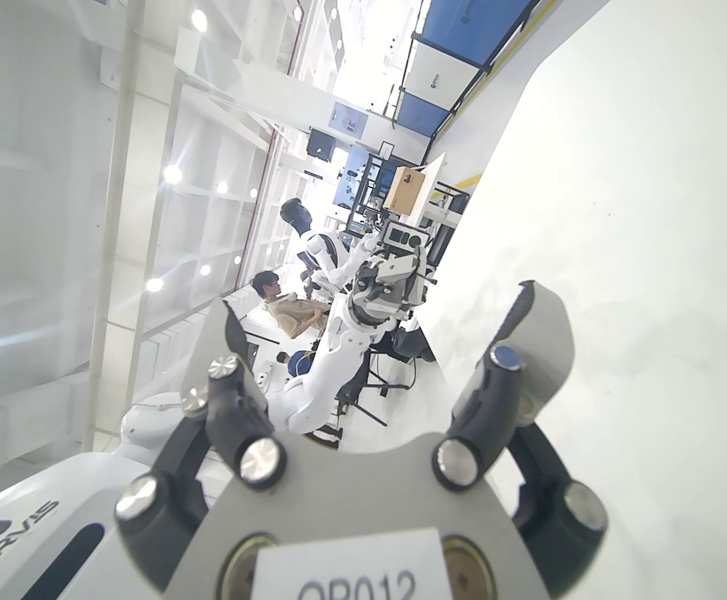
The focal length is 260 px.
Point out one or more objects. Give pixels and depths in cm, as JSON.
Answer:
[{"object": "bench", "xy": [626, 169], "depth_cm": 23.1}]

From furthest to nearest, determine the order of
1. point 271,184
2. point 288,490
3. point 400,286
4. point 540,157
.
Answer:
point 271,184
point 540,157
point 400,286
point 288,490

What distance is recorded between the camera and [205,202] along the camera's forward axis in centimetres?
407.3

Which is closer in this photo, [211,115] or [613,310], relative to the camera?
[613,310]

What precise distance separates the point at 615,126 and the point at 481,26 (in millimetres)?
3550

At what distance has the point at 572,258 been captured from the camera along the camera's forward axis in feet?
0.837

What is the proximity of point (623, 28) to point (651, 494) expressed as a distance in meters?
0.456

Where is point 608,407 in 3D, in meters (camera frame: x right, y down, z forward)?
(0.165, 0.090, 0.182)

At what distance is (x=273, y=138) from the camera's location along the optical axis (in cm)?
473.7

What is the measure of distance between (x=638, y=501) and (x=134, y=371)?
5206 millimetres

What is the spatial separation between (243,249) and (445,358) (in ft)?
18.682

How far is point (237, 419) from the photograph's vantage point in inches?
2.80

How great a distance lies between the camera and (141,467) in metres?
0.329

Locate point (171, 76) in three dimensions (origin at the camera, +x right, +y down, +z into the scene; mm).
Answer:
(-2215, -2194, 2695)

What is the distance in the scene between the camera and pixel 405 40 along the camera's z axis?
4114mm

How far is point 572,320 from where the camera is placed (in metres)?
0.233

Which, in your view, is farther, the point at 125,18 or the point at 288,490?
the point at 125,18

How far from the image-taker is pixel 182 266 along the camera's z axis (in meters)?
4.125
